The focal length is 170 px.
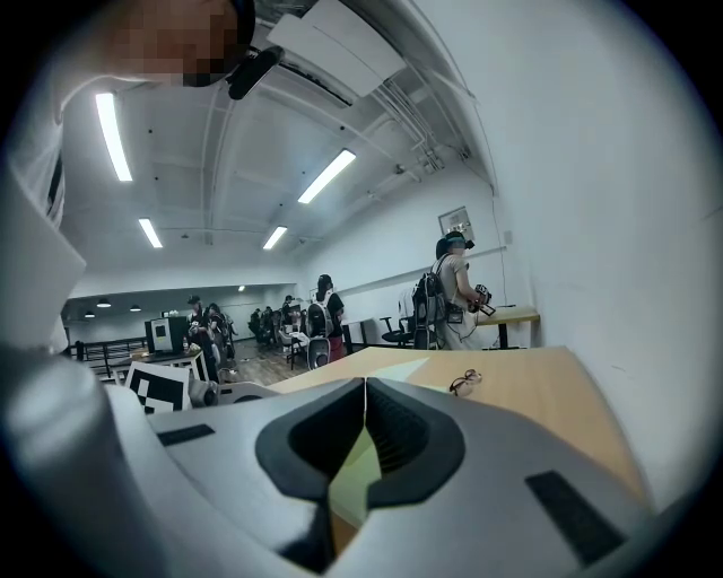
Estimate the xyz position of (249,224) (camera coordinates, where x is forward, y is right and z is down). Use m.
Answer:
(3.757, -2.958, -1.759)

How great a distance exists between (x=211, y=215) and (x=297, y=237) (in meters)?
2.256

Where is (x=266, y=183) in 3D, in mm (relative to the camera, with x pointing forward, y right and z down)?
(2580, -1795, -2006)

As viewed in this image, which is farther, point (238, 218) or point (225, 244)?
point (225, 244)

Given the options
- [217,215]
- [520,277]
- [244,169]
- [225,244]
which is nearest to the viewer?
[520,277]

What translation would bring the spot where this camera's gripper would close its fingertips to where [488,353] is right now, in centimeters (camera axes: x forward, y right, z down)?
(48.5, 52.8, 20.6)

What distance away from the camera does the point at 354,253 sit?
12.696ft

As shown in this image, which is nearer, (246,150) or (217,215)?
(246,150)

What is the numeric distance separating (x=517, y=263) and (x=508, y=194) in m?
1.136

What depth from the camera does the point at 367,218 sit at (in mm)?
3503

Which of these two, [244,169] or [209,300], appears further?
[209,300]

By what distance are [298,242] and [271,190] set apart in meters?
2.300

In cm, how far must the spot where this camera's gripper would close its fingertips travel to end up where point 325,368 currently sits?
82.0

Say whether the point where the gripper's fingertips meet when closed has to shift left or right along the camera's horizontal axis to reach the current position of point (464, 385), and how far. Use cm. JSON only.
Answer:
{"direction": "right", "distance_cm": 30.5}

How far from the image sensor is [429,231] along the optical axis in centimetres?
267.7

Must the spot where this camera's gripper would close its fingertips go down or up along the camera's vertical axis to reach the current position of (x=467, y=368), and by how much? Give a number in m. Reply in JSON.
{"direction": "down", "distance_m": 0.227}

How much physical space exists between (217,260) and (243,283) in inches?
42.40

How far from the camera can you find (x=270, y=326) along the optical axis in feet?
17.268

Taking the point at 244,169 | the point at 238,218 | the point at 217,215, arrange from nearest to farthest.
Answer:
the point at 244,169, the point at 217,215, the point at 238,218

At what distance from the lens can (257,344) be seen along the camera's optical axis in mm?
5445

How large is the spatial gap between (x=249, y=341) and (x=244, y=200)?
15.436 ft

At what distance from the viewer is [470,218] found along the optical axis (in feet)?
7.220

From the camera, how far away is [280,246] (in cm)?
508.3

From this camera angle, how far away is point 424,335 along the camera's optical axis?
4.263ft

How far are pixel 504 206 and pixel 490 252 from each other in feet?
2.294

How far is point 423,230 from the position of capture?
108.57 inches

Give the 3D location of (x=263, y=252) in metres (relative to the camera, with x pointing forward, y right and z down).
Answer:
(4.945, -3.198, -1.274)
